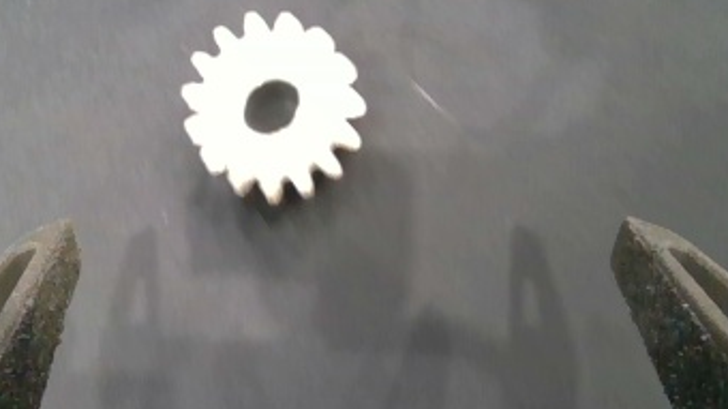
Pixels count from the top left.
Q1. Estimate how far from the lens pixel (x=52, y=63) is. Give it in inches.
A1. Approximately 7.4in.

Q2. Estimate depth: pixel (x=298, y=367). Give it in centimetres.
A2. Roughly 19.2cm.

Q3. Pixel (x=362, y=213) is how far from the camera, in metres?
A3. About 0.192m from the camera.

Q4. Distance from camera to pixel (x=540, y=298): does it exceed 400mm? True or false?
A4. false

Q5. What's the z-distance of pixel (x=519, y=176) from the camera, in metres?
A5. Pixel (x=519, y=176) sits about 0.193m away.

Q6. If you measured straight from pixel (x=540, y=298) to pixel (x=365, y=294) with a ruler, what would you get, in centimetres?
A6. About 4.8cm, straight-line.

